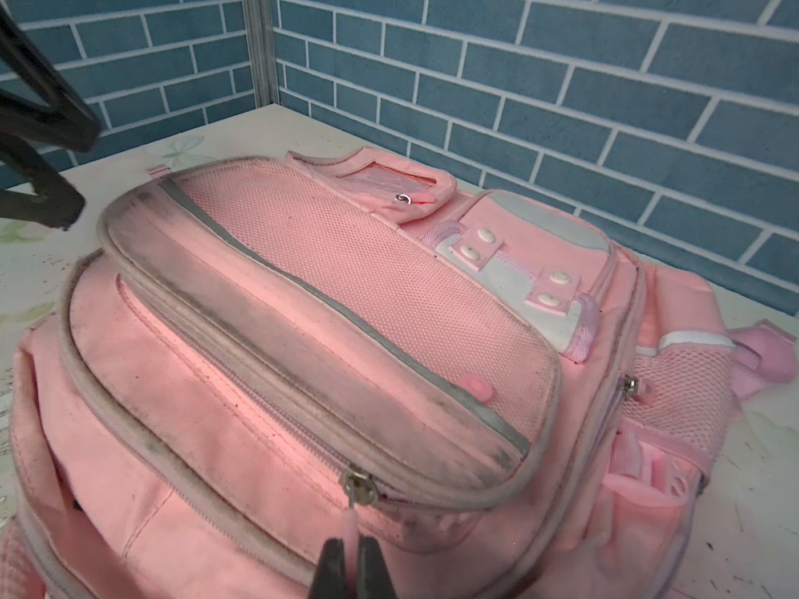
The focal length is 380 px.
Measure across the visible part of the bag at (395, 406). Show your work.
Physical span ≈ 37.4 cm
Edges: (13, 404), (736, 408)
Apparent span = sqrt((736 - 13)^2 + (408 - 404)^2) = 723 px
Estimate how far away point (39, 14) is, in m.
0.46
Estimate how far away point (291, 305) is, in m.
0.17
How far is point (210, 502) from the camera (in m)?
0.13
